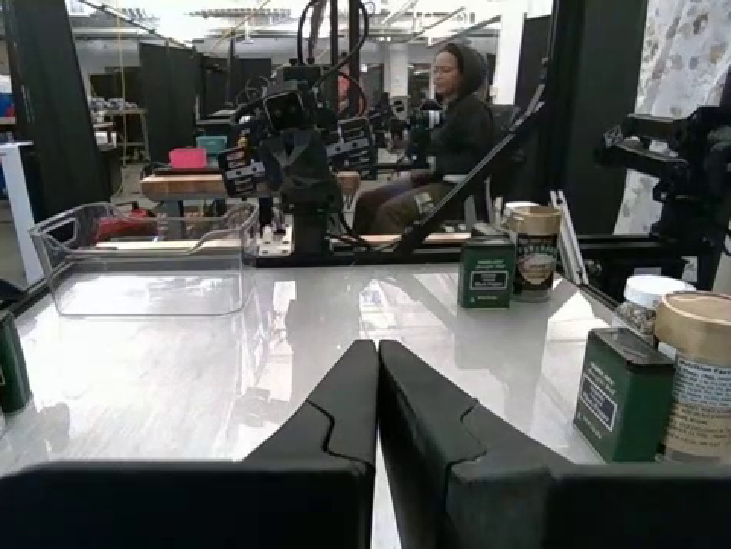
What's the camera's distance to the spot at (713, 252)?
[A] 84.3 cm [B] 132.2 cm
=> A
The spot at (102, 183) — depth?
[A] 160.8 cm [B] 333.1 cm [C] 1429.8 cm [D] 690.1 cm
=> B
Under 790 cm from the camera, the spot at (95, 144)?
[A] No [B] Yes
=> B
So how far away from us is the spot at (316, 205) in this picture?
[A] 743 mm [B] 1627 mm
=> A
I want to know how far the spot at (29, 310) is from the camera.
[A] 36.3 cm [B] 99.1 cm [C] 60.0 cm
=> C
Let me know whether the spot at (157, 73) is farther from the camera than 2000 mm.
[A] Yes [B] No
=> A
